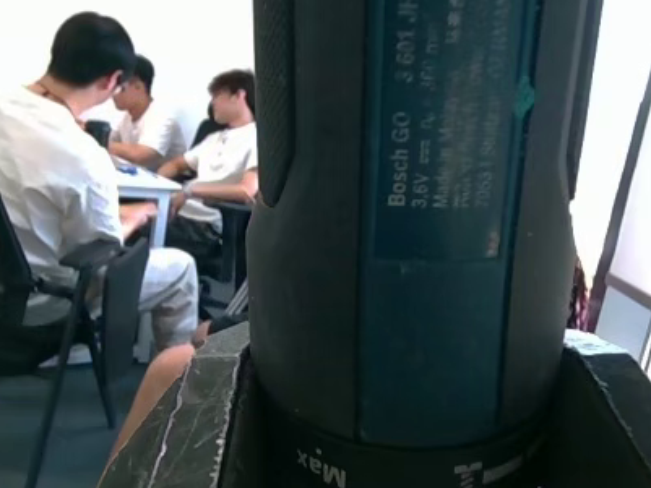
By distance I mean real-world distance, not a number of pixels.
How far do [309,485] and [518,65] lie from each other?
0.173 feet

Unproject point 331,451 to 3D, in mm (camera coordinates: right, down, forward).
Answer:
(1, 24, 72)

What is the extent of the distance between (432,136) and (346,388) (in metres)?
0.028

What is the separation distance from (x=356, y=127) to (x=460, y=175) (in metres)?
0.011

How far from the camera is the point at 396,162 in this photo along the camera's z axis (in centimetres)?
6.0

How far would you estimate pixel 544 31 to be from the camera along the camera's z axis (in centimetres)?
6.0

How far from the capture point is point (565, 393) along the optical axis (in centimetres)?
7.5

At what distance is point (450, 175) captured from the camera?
0.061m

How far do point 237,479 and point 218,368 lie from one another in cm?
1.7

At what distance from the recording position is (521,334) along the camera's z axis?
0.221 feet

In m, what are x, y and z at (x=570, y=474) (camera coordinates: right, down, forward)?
(0.029, 0.028, 0.074)

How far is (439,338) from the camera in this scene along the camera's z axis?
2.54 inches

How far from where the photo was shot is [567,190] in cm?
6.5

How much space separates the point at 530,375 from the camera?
0.070 metres

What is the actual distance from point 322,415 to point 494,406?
19 mm

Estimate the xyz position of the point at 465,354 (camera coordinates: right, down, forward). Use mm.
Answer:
(15, 11, 66)

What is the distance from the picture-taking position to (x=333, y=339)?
0.067m
